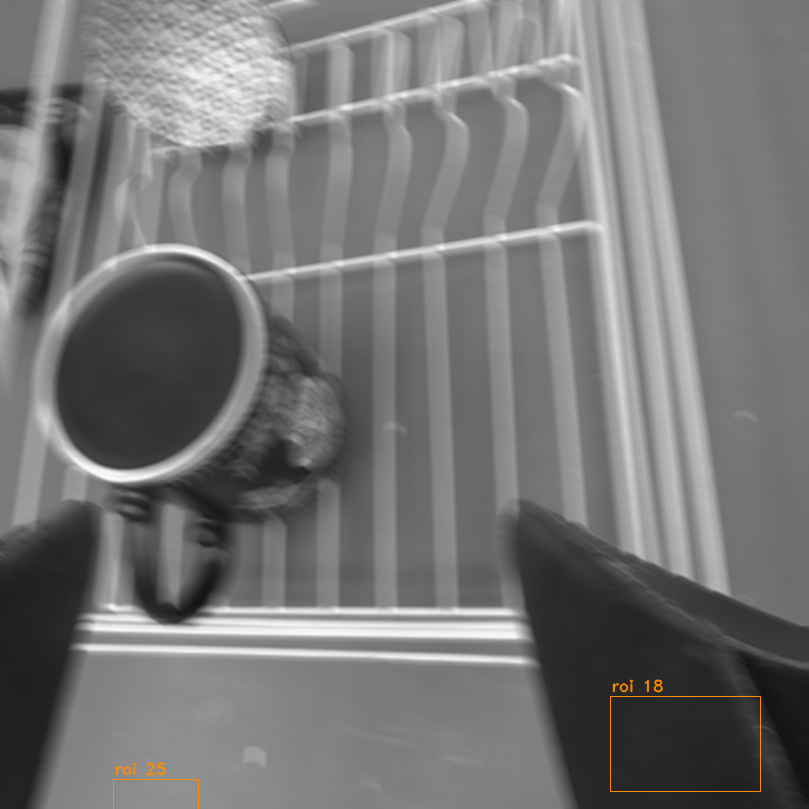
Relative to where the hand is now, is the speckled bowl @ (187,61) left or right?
left

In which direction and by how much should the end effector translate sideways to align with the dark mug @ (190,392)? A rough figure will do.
0.05 metres to the left

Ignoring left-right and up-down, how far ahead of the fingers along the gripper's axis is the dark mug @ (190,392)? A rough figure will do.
roughly 0.10 metres

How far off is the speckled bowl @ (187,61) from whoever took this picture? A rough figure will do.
roughly 0.42 metres

